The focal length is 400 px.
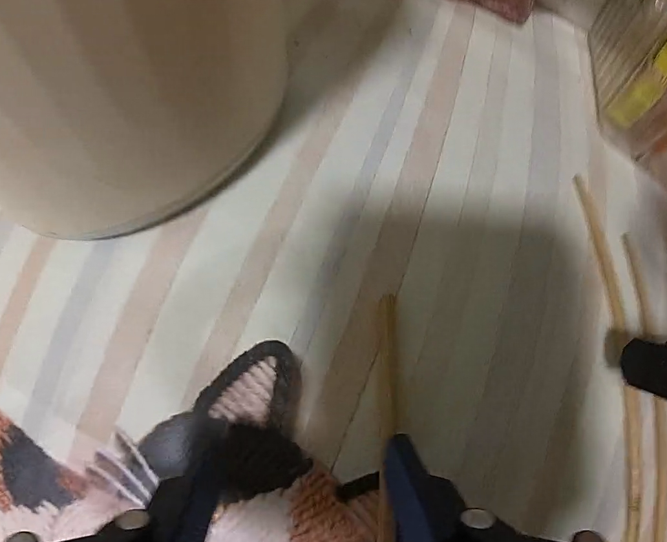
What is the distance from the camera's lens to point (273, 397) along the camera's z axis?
0.421 feet

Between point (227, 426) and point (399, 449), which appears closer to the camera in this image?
point (399, 449)

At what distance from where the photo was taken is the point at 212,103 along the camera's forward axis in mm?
118

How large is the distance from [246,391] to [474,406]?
3.24 inches

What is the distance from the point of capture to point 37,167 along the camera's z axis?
0.096m

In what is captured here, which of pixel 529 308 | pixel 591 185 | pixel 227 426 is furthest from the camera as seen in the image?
pixel 591 185

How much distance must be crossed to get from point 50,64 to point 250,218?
9.6 cm

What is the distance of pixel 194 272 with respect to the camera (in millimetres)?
142

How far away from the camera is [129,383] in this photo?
126mm

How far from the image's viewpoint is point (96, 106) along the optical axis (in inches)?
3.45

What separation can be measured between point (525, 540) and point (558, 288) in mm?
115

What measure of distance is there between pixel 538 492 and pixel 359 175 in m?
0.146

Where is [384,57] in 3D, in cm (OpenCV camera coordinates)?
(2.9, -11.7, 19.1)

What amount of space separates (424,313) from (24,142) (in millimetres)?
145

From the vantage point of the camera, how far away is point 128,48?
80 mm

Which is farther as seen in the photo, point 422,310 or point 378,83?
point 378,83

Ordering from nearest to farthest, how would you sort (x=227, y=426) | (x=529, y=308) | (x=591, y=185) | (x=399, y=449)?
(x=399, y=449), (x=227, y=426), (x=529, y=308), (x=591, y=185)

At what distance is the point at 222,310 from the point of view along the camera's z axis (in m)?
0.138

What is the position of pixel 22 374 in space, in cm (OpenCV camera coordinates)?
(-12.8, 3.7, 12.3)

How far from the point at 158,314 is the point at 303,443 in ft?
0.233

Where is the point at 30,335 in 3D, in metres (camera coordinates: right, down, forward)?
(-0.126, 0.022, 0.129)

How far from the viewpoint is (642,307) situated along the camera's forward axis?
15.3 centimetres
